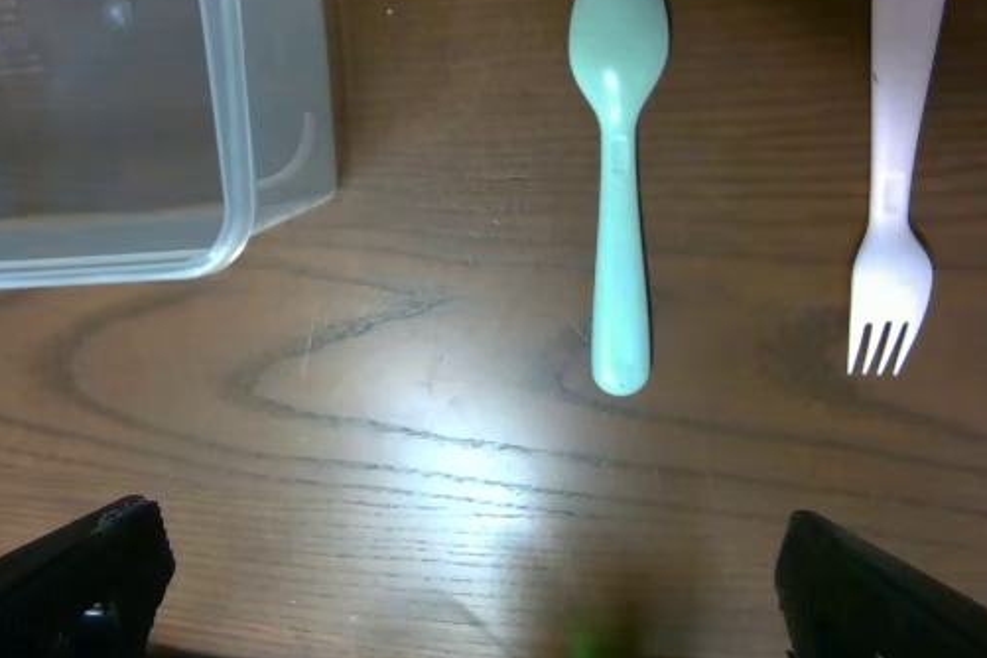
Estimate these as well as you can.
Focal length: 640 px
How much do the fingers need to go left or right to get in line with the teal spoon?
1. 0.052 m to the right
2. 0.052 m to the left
1
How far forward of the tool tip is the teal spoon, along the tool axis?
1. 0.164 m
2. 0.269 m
1
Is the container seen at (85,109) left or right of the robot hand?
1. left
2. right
1
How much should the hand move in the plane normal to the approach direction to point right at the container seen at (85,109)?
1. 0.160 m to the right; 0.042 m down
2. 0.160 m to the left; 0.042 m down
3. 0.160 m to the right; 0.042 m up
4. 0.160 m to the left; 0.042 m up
4
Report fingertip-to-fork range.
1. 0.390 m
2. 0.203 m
2
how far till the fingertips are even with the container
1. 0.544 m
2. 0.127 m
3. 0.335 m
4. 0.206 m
4
